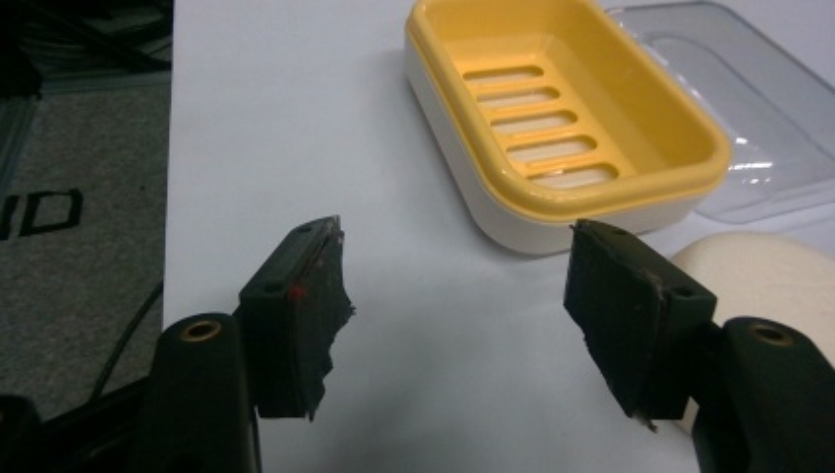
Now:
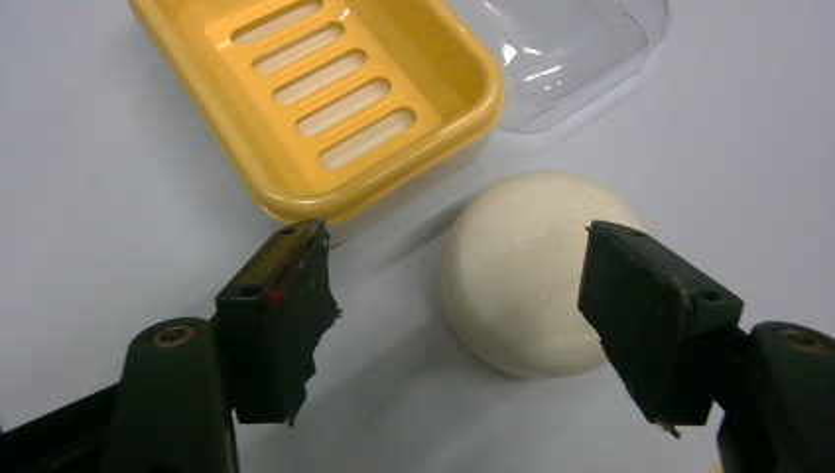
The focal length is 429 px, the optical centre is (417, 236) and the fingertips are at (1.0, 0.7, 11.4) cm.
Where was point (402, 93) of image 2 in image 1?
[607, 152]
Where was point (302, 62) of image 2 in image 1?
[519, 106]
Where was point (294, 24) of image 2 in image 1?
[515, 80]
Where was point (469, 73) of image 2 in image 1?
[689, 140]
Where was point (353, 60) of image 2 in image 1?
[561, 120]
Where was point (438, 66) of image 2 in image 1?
[650, 134]
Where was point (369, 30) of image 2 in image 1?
[581, 99]
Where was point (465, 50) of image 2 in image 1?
[692, 118]
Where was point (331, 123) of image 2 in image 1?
[538, 158]
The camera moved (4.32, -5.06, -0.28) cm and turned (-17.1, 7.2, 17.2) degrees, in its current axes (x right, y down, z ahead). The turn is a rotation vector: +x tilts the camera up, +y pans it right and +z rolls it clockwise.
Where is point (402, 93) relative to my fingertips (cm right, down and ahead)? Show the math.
In image 1: (607, 152)
Lens distortion: small
Without the rotation = (607, 152) rotated by (17.1, -7.2, -17.2) degrees = (510, -36)
Disparity in y = -36 - 93 = -129 px
Pixels from centre = -36 - 236 = -272 px
Depth = (focal length * move down - pixels from centre * move ahead) / disparity = (429 * (-5.06) - (-272) * (-0.28)) / (-129) = (-2170.74 - 76.16) / (-129) = -2246.9 / (-129) = 17.4 cm
Right of the camera = (x - centre x) * depth / focal length = (402 - 417) * 17.4 / 429 = -0.6 cm
Down from the camera = (y - centre y) * depth / focal length = (93 - 236) * 17.4 / 429 = -5.8 cm
Offset = (right, down, depth) - fingertips = (-0.6, -5.8, 17.4) - (1.0, 0.7, 11.4) = (-1.6, -6.5, 6.0) cm
Would the fingertips close on that exact spot? no
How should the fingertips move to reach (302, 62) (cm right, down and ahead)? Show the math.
In image 1: (519, 106)
Lens distortion: small
Without the rotation = (519, 106) rotated by (17.1, -7.2, -17.2) degrees = (406, -68)
Disparity in y = -68 - 62 = -130 px
Pixels from centre = -68 - 236 = -304 px
Depth = (focal length * move down - pixels from centre * move ahead) / disparity = (429 * (-5.06) - (-304) * (-0.28)) / (-130) = (-2170.74 - 85.12) / (-130) = -2255.86 / (-130) = 17.4 cm
Right of the camera = (x - centre x) * depth / focal length = (302 - 417) * 17.4 / 429 = -4.7 cm
Down from the camera = (y - centre y) * depth / focal length = (62 - 236) * 17.4 / 429 = -7.1 cm
Offset = (right, down, depth) - fingertips = (-4.7, -7.1, 17.4) - (1.0, 0.7, 11.4) = (-5.7, -7.8, 6.0) cm
Would the fingertips close on that exact spot? no
